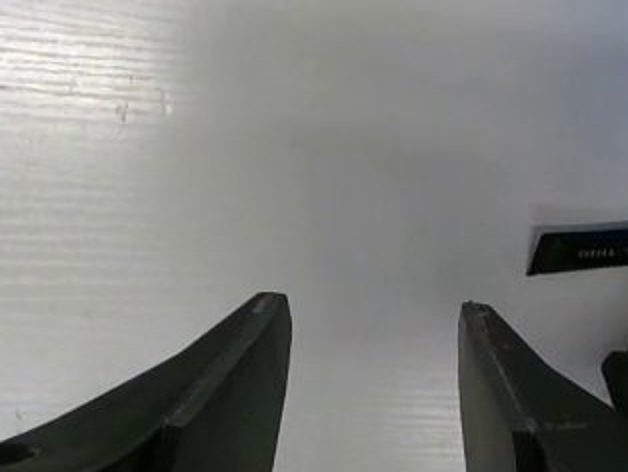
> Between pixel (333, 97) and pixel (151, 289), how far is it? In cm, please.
approx 10.6 cm
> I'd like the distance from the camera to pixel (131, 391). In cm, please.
9.9 cm or so.
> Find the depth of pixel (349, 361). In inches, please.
Approximately 13.4 in.
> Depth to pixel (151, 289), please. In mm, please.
Depth: 323 mm.
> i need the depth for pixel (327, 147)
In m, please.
0.321 m, roughly.
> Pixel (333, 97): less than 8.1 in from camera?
no
